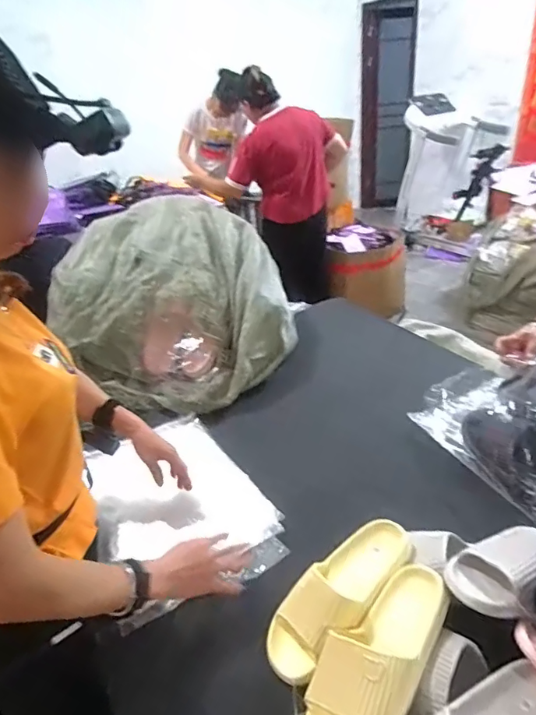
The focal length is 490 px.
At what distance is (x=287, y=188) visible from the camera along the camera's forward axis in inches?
98.97

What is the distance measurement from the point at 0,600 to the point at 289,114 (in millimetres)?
2320

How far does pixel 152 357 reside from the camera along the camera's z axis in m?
1.246

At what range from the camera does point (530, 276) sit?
254.2cm

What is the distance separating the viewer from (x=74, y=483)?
69.6cm

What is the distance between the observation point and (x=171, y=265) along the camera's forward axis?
4.385 ft

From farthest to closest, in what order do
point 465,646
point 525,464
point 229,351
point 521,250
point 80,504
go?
point 521,250 > point 229,351 > point 525,464 > point 80,504 > point 465,646

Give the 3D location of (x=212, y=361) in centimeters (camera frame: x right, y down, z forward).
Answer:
(-13.9, 1.1, 121.8)

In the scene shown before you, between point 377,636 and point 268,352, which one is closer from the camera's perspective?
point 377,636

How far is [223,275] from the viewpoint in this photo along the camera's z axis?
1.293 m

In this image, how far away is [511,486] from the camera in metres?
0.869

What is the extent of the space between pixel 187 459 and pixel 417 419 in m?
0.491

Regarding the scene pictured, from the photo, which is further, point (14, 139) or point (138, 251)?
point (138, 251)

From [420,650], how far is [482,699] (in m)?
0.075

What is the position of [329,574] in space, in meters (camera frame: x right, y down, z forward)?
(0.091, 0.320, 0.719)

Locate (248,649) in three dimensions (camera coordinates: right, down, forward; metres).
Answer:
(-0.027, 0.391, 0.650)

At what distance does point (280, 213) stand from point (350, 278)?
2.013 feet

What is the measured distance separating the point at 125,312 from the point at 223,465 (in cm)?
48.4

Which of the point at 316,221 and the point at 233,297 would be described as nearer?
the point at 233,297

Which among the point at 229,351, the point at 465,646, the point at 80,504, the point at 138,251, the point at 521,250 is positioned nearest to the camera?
the point at 465,646

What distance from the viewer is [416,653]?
0.578m

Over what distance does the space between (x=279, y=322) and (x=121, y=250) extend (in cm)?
49.8

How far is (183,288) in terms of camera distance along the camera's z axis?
1.283 metres
